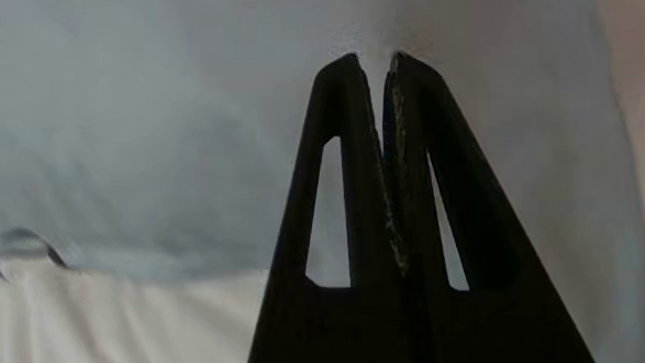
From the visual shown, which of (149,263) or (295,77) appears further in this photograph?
(149,263)

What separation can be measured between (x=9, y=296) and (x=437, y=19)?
41.6cm

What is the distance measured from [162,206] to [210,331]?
223 millimetres

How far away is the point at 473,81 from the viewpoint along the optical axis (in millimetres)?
176

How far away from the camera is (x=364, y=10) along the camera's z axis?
174mm

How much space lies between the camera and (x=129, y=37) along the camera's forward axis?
0.207m

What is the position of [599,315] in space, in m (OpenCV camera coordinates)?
(0.063, 0.030, 0.162)

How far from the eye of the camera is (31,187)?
0.882 feet

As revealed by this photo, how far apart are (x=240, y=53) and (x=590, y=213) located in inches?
3.77

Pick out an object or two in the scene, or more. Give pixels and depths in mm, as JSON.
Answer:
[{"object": "penguin pillow", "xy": [238, 4], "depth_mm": 190}]

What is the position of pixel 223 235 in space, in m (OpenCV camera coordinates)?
(-0.030, 0.016, 0.215)

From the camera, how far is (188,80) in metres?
0.193

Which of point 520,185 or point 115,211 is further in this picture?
point 115,211

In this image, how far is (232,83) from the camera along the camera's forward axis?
0.184m

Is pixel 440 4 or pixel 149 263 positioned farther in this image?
pixel 149 263

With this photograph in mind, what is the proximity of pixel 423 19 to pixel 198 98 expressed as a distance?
6.4 centimetres

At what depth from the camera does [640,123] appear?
0.277 meters

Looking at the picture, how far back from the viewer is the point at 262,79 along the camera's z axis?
0.590ft
